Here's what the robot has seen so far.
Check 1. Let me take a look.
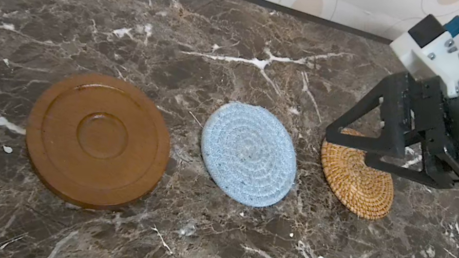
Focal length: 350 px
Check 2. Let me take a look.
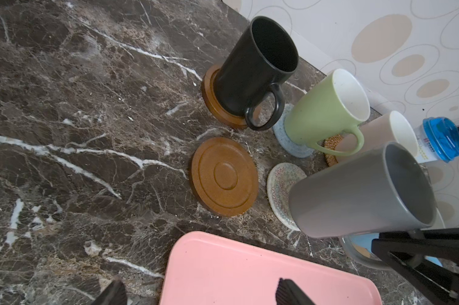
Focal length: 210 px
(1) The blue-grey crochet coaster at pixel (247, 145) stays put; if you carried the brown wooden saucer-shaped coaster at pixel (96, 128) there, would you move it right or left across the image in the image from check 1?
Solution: right
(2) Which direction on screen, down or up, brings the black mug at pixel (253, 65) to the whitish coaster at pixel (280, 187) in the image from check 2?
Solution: down
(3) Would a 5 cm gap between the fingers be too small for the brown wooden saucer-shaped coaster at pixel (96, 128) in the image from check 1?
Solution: yes
